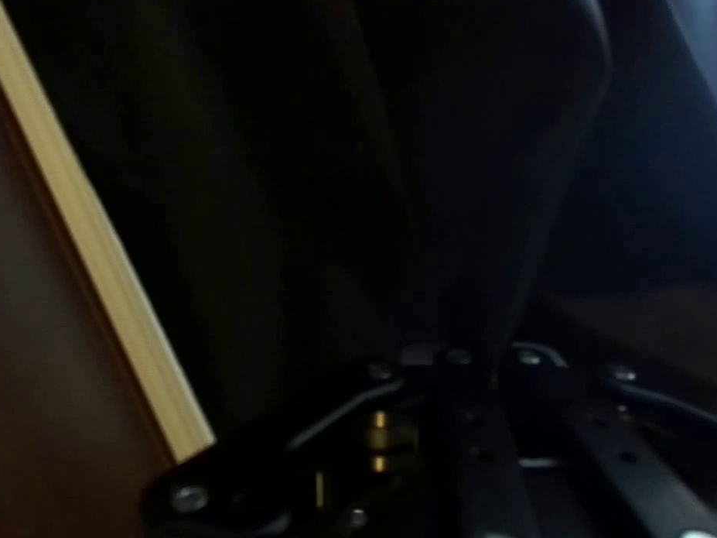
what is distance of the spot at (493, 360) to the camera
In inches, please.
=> Approximately 5.3 inches.
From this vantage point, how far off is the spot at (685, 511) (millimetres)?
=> Depth: 74 millimetres.
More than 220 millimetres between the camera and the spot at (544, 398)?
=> No.
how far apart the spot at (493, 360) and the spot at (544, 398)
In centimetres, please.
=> My estimate is 2.7 centimetres.
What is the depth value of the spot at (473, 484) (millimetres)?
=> I'd estimate 80 millimetres.
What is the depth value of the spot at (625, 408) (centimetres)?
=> It's 11.2 centimetres away.
